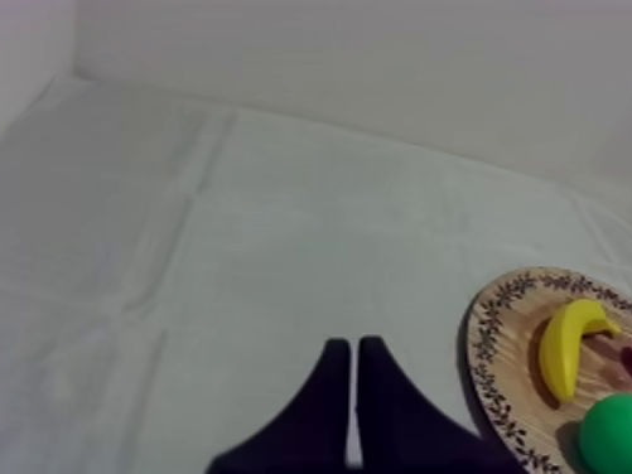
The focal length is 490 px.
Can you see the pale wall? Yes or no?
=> yes
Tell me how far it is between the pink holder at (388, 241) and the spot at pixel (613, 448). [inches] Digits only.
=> not in this picture
